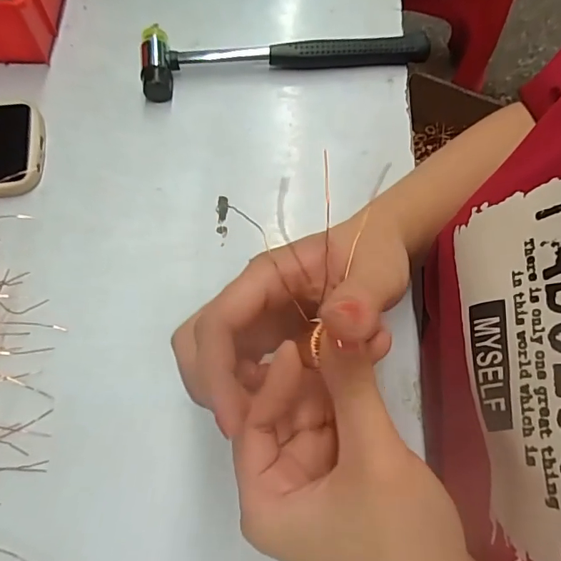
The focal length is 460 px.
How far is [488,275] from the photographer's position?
22.2 centimetres

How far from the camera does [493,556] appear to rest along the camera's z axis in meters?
0.188

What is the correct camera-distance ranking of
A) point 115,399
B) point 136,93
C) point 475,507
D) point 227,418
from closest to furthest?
point 227,418 < point 475,507 < point 115,399 < point 136,93

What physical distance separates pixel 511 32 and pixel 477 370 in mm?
1560

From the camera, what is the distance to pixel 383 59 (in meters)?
0.388

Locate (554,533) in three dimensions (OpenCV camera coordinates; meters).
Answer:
(0.098, 0.091, 0.164)

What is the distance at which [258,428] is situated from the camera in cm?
19.3

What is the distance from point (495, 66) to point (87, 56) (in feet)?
4.339

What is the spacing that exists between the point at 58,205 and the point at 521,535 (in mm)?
341

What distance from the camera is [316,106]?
38.2 cm

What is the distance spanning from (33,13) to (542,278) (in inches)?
16.49

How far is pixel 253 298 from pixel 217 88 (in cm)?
26.6

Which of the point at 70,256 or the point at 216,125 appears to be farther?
the point at 216,125

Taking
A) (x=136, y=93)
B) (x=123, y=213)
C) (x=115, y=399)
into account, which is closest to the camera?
(x=115, y=399)

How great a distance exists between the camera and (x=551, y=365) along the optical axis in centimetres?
18.7

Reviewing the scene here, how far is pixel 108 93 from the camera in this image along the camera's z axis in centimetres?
38.5

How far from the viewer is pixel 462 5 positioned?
0.895m

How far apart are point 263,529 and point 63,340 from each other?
201 millimetres

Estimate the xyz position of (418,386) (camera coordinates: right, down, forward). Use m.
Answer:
(0.092, 0.071, 0.306)

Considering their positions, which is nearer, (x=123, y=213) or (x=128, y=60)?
(x=123, y=213)

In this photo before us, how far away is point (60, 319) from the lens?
1.026 feet

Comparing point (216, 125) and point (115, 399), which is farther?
point (216, 125)

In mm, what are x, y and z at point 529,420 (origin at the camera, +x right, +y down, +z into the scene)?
(99, 56, 183)
